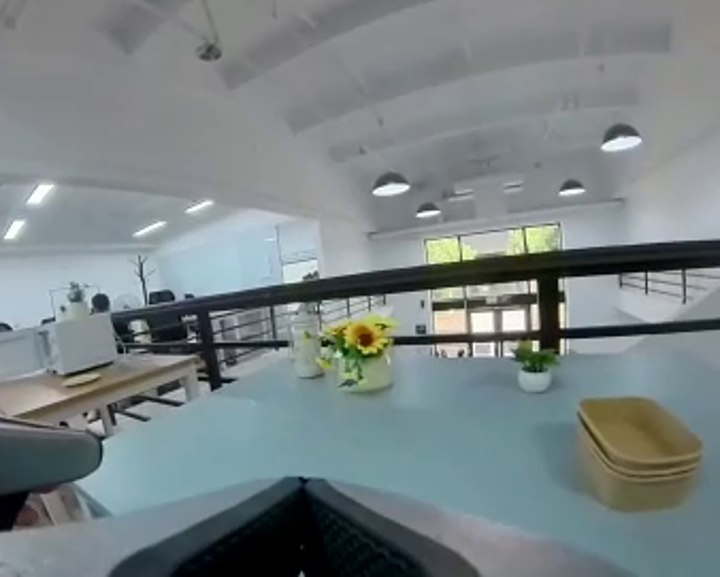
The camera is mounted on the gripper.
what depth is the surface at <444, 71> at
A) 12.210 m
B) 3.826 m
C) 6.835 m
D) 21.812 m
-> B
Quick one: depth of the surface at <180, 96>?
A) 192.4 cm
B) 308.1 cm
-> B
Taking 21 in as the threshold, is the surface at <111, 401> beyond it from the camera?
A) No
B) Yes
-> B
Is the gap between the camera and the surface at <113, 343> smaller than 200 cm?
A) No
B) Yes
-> B
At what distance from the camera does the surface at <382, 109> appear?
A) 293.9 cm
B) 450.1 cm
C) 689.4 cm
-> B
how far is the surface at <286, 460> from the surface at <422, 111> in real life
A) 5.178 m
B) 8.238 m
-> A
